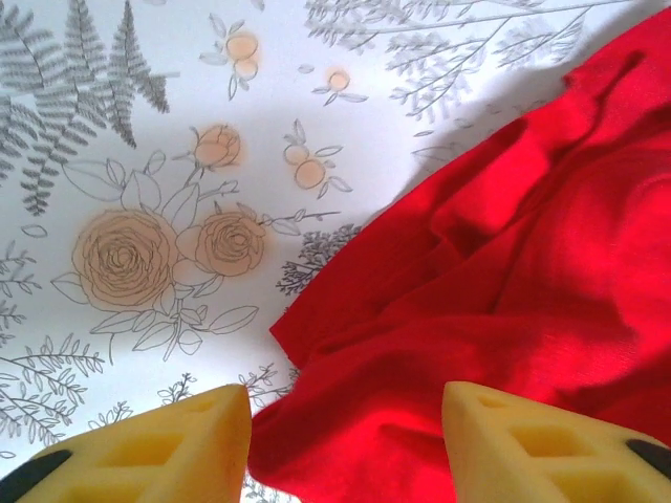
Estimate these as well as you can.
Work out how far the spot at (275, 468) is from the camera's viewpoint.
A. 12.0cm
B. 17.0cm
A
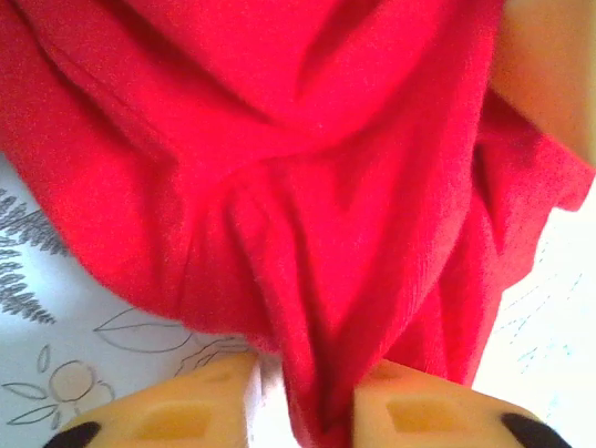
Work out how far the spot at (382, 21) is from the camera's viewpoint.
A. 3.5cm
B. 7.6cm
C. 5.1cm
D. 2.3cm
B
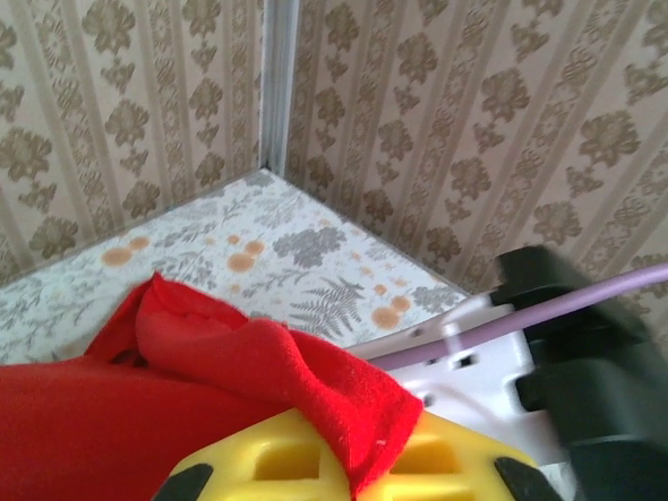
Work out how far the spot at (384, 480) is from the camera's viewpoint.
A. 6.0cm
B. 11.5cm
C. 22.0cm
A
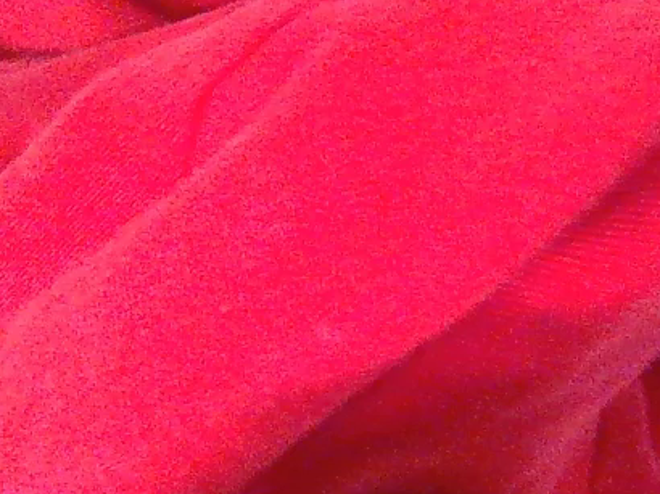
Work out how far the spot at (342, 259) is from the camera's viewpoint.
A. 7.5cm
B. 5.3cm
A
